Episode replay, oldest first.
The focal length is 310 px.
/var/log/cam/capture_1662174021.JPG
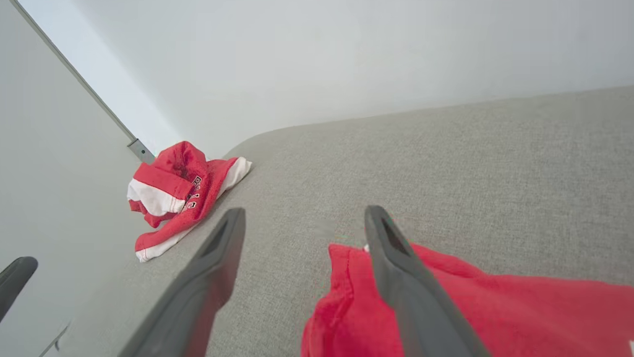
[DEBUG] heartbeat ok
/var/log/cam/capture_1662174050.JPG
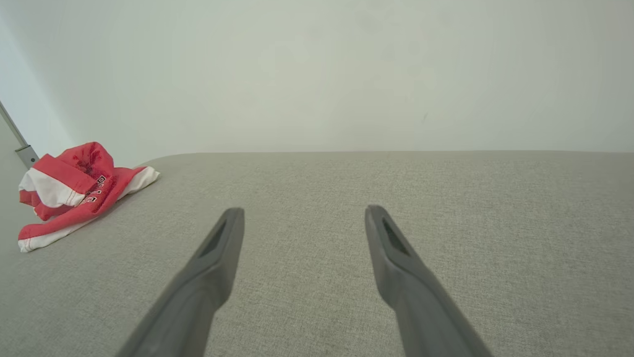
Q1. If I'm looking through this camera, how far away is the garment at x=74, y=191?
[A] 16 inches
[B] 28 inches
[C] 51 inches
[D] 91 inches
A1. A

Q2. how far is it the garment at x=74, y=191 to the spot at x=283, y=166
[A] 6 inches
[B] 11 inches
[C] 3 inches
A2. B

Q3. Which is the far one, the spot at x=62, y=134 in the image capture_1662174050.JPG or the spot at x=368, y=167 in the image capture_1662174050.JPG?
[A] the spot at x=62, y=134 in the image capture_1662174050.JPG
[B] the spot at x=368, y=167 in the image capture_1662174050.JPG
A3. A

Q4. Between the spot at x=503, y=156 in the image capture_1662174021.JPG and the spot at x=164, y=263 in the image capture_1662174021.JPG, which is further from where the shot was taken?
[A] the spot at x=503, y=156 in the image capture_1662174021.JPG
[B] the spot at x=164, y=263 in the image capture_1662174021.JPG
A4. B

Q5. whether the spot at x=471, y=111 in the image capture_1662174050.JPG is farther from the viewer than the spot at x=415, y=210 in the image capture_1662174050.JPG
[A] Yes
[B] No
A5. A

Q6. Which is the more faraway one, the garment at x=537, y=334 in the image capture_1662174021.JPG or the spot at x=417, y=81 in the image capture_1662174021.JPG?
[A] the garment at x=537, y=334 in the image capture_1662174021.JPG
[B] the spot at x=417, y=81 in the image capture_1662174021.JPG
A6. B

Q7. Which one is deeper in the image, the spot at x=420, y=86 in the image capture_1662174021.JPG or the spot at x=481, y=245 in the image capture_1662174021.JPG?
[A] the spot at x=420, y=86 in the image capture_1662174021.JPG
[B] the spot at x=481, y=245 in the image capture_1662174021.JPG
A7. A

